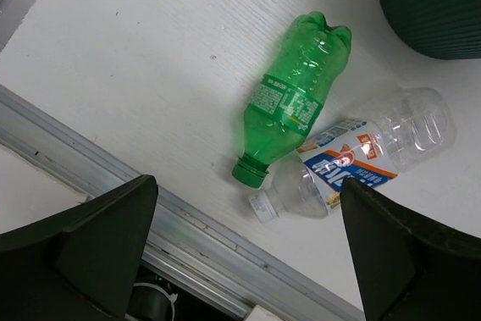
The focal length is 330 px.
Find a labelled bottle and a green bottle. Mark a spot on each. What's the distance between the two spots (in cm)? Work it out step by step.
Labelled bottle: pixel (403, 128), depth ≈ 29.1 cm
Green bottle: pixel (284, 107), depth ≈ 27.4 cm
Offset across the image ≈ 10.7 cm
Depth offset = 29.1 − 27.4 = 1.7 cm
Straight-line distance = √(offset across the image² + depth offset²) = √(10.7² + 1.7²) = 10.8 cm
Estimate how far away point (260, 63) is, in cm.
32.5
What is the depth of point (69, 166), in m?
0.323
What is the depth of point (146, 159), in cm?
32.6
